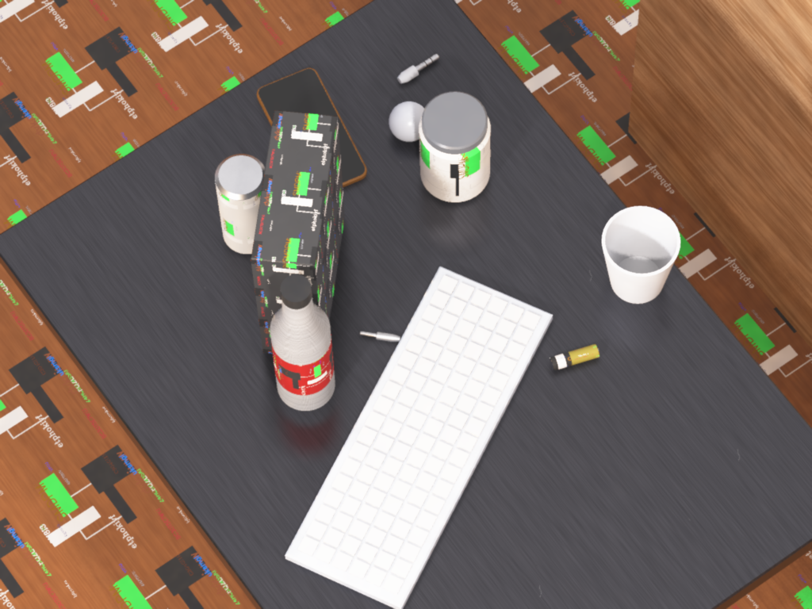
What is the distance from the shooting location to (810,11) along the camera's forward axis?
3.779 meters

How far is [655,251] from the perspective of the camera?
3578 mm

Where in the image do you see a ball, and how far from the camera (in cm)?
(406, 120), 362.9 cm

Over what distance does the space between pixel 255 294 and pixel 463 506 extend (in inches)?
11.96

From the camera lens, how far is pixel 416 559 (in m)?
3.447

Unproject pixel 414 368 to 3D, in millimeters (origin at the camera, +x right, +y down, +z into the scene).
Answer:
(9, 66, 3536)

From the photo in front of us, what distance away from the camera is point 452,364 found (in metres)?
3.534

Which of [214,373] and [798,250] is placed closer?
[214,373]

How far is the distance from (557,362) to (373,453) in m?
0.214

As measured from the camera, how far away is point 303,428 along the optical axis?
11.565 ft

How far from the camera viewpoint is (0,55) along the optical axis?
4587 millimetres

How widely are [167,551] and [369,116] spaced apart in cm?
83.0

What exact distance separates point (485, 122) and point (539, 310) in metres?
0.203

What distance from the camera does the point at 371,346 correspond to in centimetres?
356.3

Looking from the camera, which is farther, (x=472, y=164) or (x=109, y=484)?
(x=109, y=484)

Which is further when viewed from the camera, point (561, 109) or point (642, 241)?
point (561, 109)

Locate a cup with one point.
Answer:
[640,252]

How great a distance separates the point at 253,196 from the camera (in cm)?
349.4

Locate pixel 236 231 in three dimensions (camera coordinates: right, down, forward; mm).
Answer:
(-176, -75, 3561)
